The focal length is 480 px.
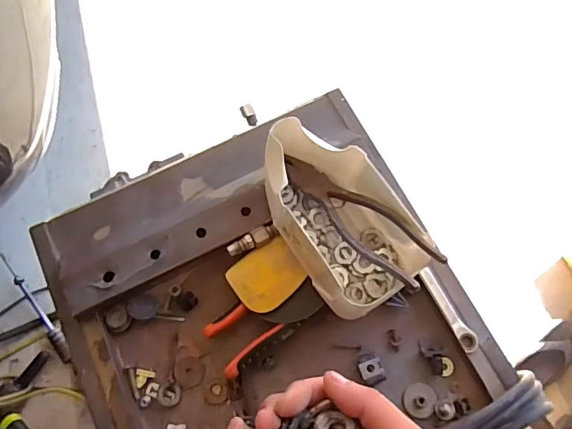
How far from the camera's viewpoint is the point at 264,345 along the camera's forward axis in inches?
17.68

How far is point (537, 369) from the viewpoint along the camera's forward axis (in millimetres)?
1284

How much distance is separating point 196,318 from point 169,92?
4.562 ft

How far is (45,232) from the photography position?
52.1 centimetres

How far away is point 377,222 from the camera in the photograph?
0.478 metres

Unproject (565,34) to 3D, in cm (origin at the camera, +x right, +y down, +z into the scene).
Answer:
(86.2, -55.7, 148.2)

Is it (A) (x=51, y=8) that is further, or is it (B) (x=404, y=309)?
(A) (x=51, y=8)

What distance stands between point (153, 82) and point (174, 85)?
0.074 metres

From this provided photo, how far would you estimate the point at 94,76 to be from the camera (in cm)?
171.5

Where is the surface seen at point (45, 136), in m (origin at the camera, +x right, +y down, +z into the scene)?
(-0.575, -0.186, 1.149)

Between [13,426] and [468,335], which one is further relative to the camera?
[13,426]

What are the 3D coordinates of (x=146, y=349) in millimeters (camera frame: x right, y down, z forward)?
(-139, 134, 477)

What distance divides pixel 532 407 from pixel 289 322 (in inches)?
9.40

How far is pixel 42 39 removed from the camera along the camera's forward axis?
4.135 ft

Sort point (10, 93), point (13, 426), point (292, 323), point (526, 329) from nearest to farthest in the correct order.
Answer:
point (292, 323)
point (13, 426)
point (10, 93)
point (526, 329)

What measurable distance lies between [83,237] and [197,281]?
0.457 feet

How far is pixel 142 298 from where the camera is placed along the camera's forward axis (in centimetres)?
48.4

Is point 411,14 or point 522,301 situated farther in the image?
point 411,14

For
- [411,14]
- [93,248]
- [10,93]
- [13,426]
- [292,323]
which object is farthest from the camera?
[411,14]

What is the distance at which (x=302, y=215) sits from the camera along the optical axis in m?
0.478

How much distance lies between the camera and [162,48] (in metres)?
1.796

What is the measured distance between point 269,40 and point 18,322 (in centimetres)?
128.0

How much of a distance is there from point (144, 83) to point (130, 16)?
1.075 ft
